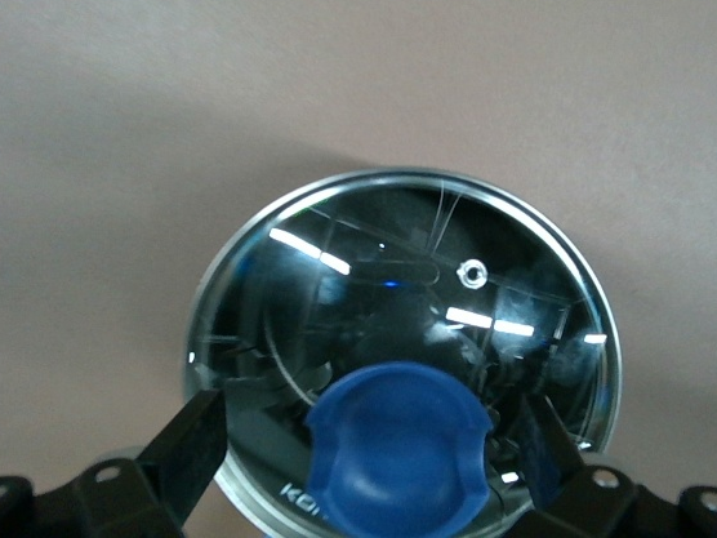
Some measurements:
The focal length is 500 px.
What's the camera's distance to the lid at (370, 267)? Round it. About 19 centimetres.
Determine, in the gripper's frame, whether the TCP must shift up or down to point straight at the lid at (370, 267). Up.
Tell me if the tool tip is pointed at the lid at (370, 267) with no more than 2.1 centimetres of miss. No.
